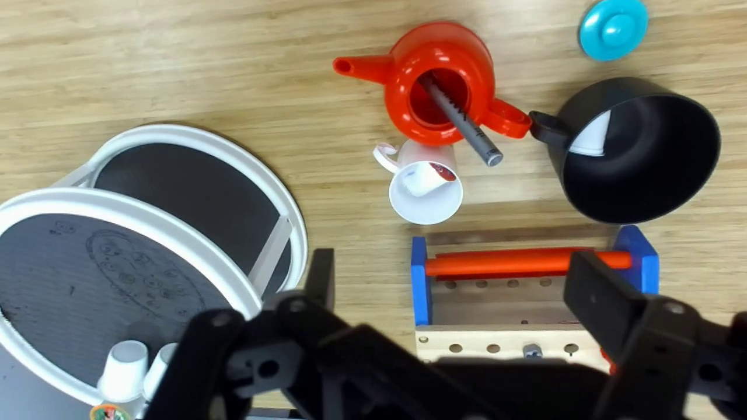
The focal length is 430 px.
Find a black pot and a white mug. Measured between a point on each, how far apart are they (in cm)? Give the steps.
Black pot: pixel (626, 185), depth ≈ 44.7 cm
White mug: pixel (426, 190), depth ≈ 45.8 cm
Offset in the image plane ≈ 20.7 cm
Depth offset = 45.8 − 44.7 = 1.1 cm
Straight-line distance = √(offset in the image plane² + depth offset²) = √(20.7² + 1.1²) = 20.7 cm
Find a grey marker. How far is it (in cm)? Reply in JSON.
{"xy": [475, 137], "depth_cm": 35.1}
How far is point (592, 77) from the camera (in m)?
0.431
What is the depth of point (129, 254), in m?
0.387
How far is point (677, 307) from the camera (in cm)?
11.5
